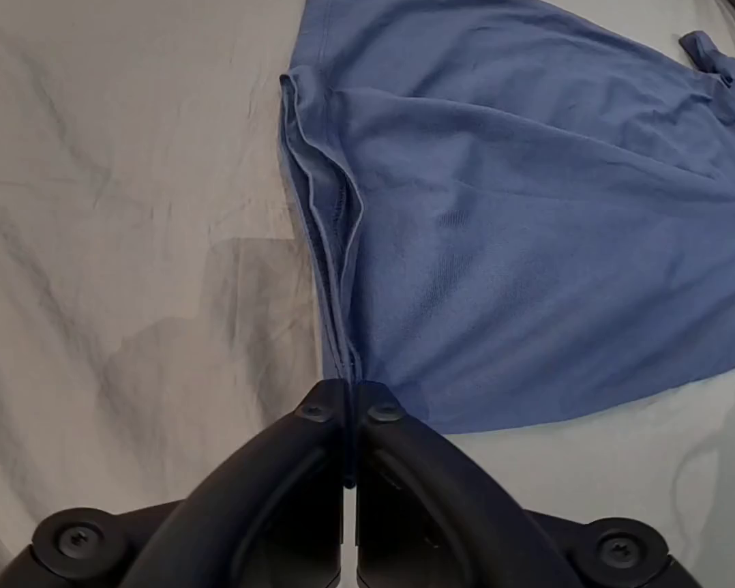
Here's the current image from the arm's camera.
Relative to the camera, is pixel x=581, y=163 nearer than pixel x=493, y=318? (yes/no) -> No
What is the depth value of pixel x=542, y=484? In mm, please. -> 187
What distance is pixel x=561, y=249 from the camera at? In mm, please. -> 203
